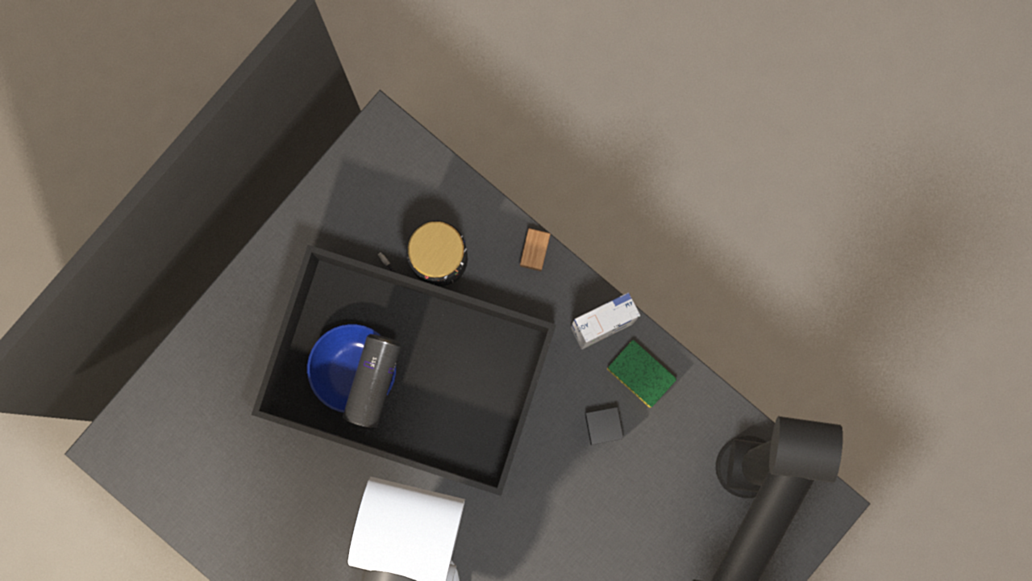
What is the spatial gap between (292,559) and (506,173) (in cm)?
119.4

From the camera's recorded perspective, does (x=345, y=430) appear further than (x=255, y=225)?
No

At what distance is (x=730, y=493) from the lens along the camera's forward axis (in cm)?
299.7

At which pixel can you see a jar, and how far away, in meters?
[437, 253], 2.901 meters

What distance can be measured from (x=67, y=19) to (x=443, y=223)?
1.40 m

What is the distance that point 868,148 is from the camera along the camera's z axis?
396.4cm

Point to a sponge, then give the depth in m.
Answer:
(642, 374), 2.992 m

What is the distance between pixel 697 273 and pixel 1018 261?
633 millimetres

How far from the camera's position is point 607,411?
296.9 cm

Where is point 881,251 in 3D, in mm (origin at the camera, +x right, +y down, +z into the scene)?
(721, -77, 3946)

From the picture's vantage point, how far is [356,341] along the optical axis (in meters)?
3.01

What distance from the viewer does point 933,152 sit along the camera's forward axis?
13.004ft

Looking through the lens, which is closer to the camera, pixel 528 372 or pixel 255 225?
pixel 528 372

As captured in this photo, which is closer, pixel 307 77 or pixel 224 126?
pixel 224 126

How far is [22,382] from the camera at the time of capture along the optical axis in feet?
9.71

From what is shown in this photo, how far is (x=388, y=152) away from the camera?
10.004 ft

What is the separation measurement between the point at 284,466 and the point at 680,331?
115.7 cm

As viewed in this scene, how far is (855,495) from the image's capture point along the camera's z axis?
3008 millimetres

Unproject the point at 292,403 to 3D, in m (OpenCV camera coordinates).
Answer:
(-0.337, 0.170, 3.013)
